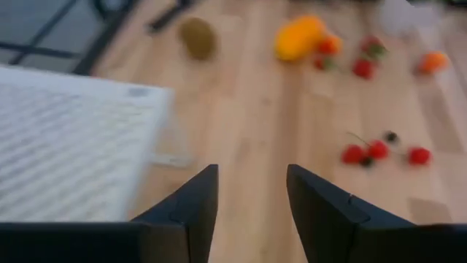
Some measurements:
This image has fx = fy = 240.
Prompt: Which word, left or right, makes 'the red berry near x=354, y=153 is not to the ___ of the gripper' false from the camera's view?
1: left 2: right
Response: 2

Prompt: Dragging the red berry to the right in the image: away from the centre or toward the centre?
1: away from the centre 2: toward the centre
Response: 1

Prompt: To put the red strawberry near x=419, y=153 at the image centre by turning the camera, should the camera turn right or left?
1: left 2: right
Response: 2

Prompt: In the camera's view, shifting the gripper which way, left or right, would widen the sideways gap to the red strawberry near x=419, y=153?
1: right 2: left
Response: 2

